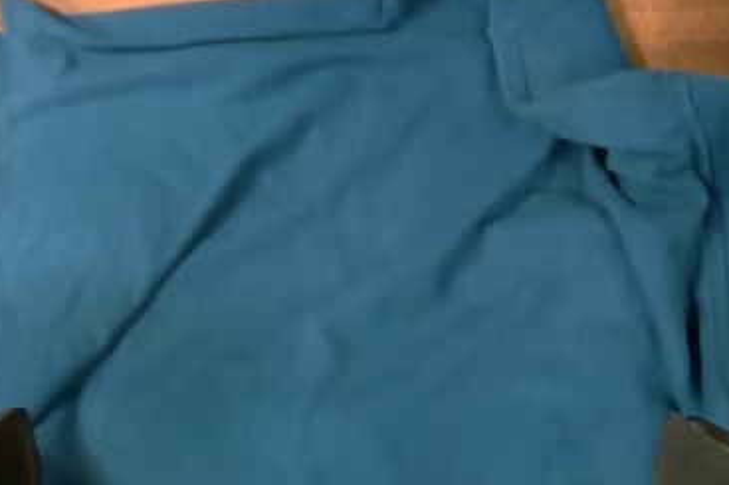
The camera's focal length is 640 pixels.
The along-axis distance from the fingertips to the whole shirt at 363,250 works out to 32.4 cm.
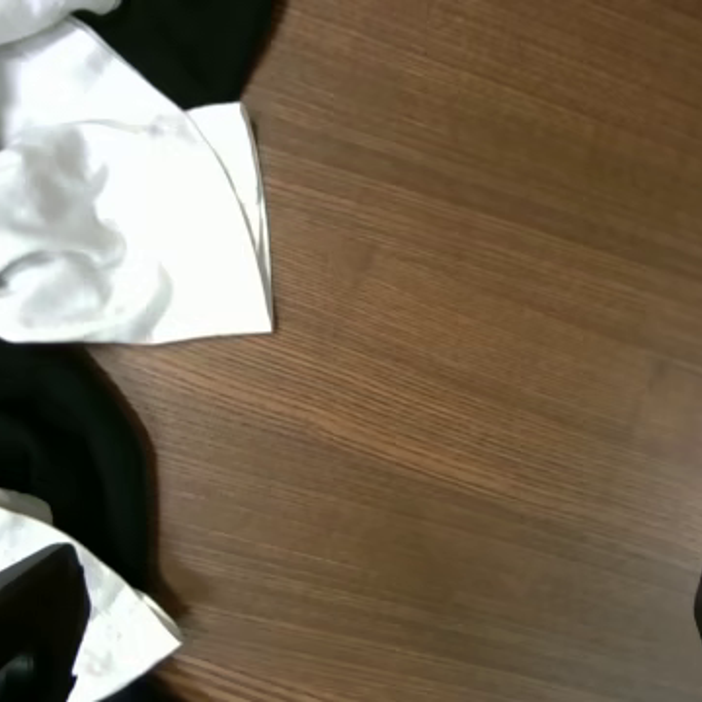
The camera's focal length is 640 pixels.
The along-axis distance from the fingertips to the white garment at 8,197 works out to 18.6 cm.
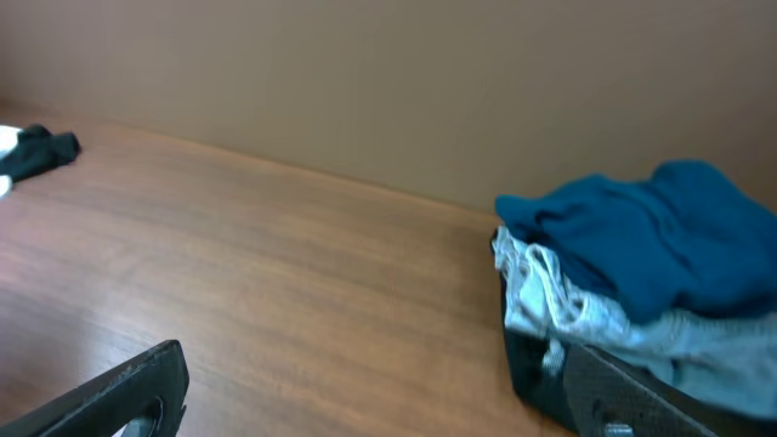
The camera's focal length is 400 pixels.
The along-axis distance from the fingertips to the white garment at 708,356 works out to 17.2 cm.
